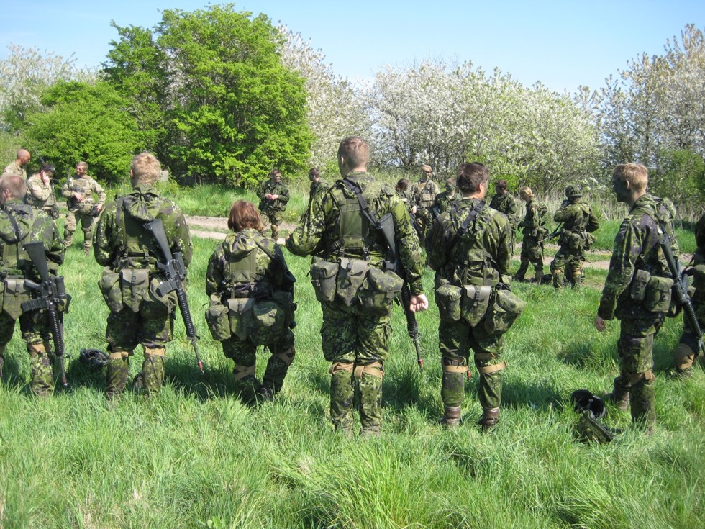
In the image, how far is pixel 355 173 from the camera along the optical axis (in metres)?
3.92

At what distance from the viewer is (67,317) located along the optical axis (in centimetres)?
673

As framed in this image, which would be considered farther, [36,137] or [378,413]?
[36,137]

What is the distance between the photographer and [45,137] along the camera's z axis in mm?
20274

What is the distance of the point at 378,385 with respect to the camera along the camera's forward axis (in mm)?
3971

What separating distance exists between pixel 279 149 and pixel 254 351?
59.4 feet

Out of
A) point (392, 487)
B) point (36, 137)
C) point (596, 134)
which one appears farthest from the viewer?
point (596, 134)

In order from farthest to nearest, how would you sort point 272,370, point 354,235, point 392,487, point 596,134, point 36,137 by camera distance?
1. point 596,134
2. point 36,137
3. point 272,370
4. point 354,235
5. point 392,487

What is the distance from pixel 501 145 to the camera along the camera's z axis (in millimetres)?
26567

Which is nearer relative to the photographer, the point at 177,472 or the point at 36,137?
the point at 177,472

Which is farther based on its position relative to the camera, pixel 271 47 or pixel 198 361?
pixel 271 47

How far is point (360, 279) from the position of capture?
3.78 metres

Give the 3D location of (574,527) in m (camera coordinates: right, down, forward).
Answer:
(1.14, 1.35, 2.91)

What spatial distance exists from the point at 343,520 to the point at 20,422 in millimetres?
2507

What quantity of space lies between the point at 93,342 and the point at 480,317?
4236mm

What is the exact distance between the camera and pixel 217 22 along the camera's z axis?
21528mm

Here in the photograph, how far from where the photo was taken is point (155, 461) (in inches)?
132

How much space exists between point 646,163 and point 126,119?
2286cm

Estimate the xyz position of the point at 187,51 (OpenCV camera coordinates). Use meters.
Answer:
(-6.48, -8.35, 22.12)

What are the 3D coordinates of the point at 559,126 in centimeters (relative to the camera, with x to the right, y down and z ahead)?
(969, -647, 2643)

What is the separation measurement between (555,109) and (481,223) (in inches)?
1004

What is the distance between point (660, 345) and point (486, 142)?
22204 mm

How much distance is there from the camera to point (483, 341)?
413 cm
